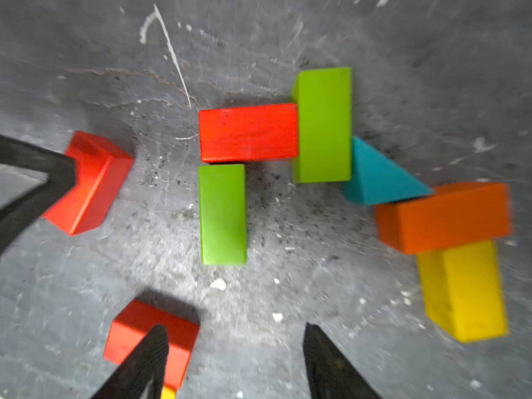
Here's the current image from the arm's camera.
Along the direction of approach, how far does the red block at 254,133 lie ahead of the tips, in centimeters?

roughly 7.7 centimeters

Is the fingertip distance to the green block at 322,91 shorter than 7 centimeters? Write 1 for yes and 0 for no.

0

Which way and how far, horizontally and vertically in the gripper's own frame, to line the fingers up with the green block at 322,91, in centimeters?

right by 4.6 centimeters and up by 8.3 centimeters

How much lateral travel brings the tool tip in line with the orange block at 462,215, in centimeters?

right by 12.8 centimeters

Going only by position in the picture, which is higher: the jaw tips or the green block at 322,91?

the green block at 322,91

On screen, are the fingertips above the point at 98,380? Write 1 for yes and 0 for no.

1

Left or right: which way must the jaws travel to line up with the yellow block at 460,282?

right

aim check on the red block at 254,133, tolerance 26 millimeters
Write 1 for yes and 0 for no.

0

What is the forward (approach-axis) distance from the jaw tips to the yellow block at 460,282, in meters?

roughly 0.042 meters

